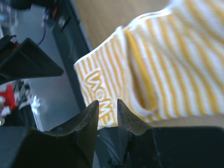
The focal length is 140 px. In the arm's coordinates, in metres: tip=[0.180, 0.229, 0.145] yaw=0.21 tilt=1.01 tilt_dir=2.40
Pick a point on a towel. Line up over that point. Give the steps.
Towel: pixel (175, 63)
Where the gripper would land: (154, 90)
Error right in the image ≈ 0.033 m
Error up in the image ≈ 0.043 m
Image right, in the arm's axes = (cos(yaw), sin(yaw)) = (cos(0.21), sin(0.21)) = (0.978, 0.208)
Image up, in the arm's axes = (-sin(yaw), cos(yaw)) = (-0.208, 0.978)
Move = error right × image right + error up × image up = 0.033 × (0.978, 0.208) + 0.043 × (-0.208, 0.978) = (0.023, 0.049) m
New position = tip + move = (0.180, 0.229) + (0.023, 0.049) = (0.203, 0.278) m
Length of the move = √(0.023² + 0.049²) = 0.054 m
Lined up already (within 0.02 m)? 0.054 ≥ 0.02, so no
